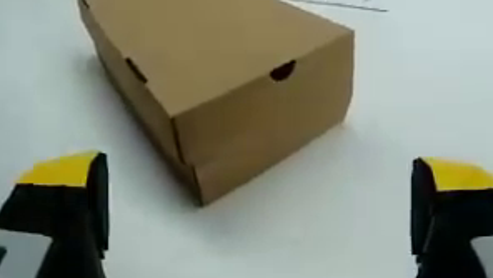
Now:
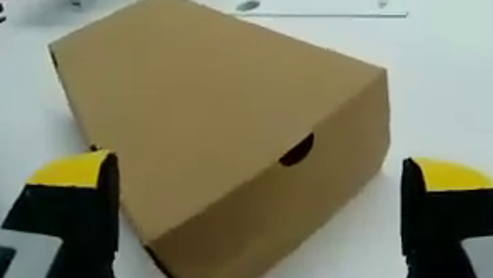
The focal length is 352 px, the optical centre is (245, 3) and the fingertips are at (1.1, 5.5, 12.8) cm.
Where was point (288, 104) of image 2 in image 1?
[278, 43]
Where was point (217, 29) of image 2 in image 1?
out of view
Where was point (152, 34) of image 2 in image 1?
out of view
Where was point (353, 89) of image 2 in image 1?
[327, 38]
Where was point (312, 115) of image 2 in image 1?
[293, 52]
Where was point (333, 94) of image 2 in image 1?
[311, 40]
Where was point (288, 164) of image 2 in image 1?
[275, 79]
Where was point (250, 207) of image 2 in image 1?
[245, 107]
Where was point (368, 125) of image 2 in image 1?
[336, 75]
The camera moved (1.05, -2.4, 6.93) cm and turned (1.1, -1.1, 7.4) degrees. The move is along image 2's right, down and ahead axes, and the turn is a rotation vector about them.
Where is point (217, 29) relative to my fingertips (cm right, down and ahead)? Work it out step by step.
Same point in image 1: out of view, so can't triangulate
Depth by eye ≈ 29.1 cm
Right of the camera = (x - centre x) * depth / focal length = (217 - 245) * 29.1 / 352 = -2.3 cm
Down from the camera = (y - centre y) * depth / focal length = (29 - 3) * 29.1 / 352 = 2.1 cm
From the fingertips = (right, down, depth) - fingertips = (-2.3, 2.1, 29.1) - (1.1, 5.5, 12.8) = (-3.4, -3.4, 16.3) cm
Would the fingertips close on that exact spot? no
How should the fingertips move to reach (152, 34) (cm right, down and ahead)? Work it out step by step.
Same point in image 1: out of view, so can't triangulate
Depth by eye ≈ 31.3 cm
Right of the camera ≈ -8.5 cm
Down from the camera ≈ 2.8 cm
From the fingertips = (right, down, depth) - fingertips = (-8.5, 2.8, 31.3) - (1.1, 5.5, 12.8) = (-9.6, -2.7, 18.5) cm
Would the fingertips close on that exact spot? no
